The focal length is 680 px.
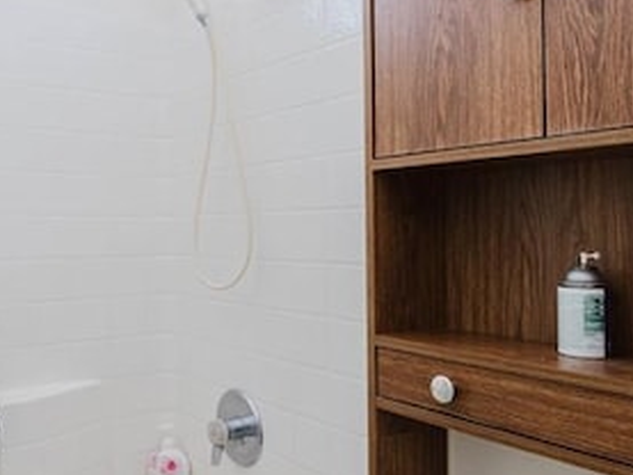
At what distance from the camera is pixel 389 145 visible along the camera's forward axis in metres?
1.06

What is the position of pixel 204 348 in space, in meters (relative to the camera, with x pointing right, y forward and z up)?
(-0.32, 1.87, -0.31)

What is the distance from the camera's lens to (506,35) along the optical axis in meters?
0.91

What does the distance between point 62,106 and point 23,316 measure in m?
0.59

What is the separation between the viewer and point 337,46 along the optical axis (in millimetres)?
1439

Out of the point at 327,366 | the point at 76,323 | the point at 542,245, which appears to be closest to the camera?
the point at 542,245

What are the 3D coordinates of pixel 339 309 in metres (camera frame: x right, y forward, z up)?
(0.04, 1.43, -0.15)

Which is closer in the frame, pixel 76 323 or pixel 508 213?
pixel 508 213

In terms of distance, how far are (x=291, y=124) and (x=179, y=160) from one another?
0.54 metres

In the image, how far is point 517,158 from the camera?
98cm

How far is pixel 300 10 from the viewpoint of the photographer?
153 centimetres

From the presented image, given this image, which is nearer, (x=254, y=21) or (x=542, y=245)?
(x=542, y=245)

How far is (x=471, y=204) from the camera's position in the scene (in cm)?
116

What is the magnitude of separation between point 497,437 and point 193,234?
3.85 feet

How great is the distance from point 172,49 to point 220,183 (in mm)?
494

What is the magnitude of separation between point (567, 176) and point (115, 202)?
1264 millimetres

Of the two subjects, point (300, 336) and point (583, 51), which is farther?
point (300, 336)

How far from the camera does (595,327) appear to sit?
0.94 m

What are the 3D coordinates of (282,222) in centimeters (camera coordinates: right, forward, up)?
(-9, 158, 3)

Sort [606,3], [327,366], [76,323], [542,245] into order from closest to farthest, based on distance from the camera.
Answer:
[606,3] → [542,245] → [327,366] → [76,323]

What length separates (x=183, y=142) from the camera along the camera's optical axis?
1957 millimetres

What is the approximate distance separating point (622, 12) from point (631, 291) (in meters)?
0.38

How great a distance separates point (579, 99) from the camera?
0.84 meters
